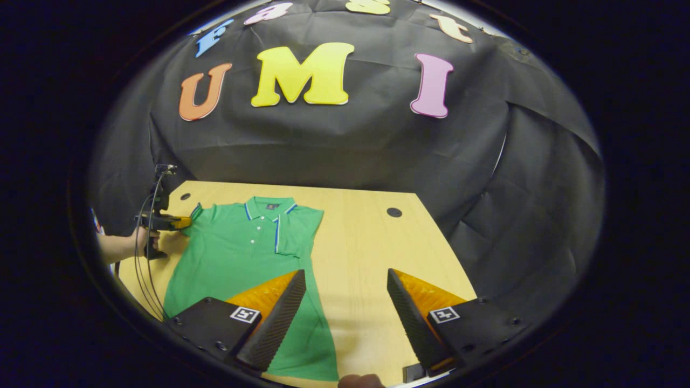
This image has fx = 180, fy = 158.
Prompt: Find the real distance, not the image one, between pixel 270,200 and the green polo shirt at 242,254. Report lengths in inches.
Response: About 10.3 in

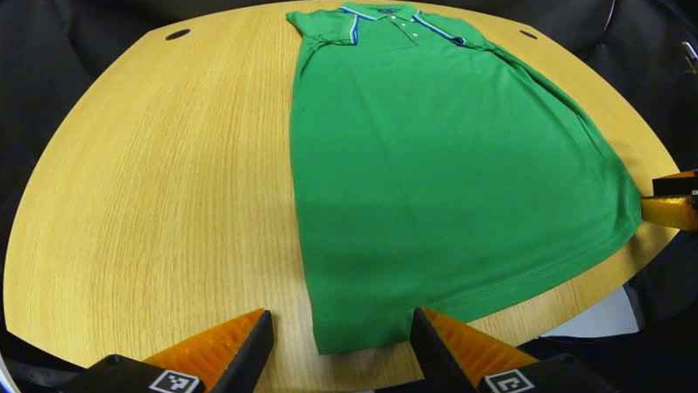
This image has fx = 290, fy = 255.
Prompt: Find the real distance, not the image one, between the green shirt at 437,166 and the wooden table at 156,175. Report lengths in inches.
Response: About 8.6 in

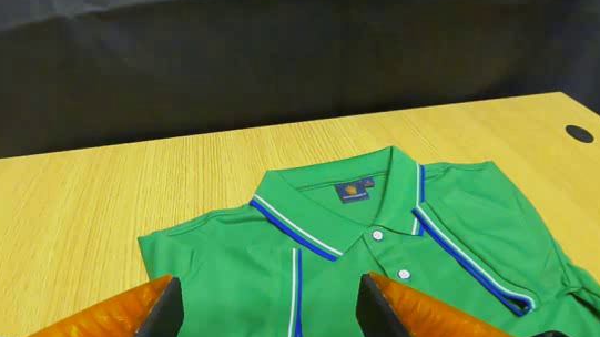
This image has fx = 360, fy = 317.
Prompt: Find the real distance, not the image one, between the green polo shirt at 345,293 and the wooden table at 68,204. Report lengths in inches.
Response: About 10.3 in

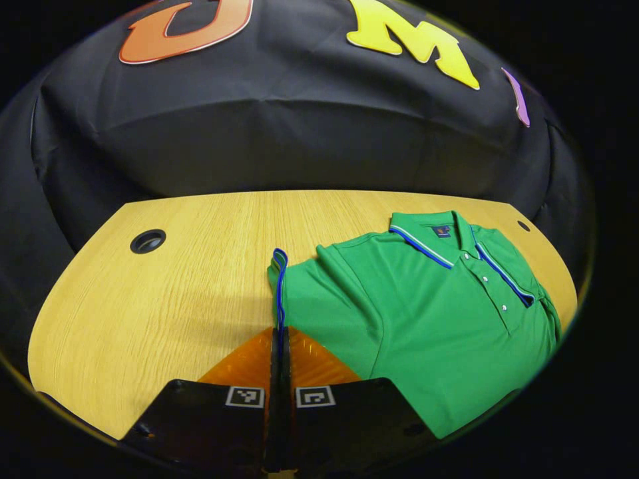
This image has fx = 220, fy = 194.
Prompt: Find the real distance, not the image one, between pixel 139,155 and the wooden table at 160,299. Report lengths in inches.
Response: About 11.4 in

